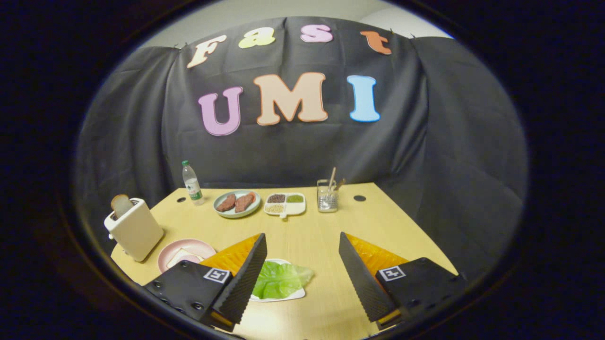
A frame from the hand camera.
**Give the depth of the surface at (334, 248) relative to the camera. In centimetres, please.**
39.9 centimeters

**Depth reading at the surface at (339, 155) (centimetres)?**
82.8 centimeters

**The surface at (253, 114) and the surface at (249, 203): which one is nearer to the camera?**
the surface at (249, 203)

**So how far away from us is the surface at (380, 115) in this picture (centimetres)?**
74.0 centimeters

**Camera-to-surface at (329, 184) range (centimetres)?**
63.2 centimeters

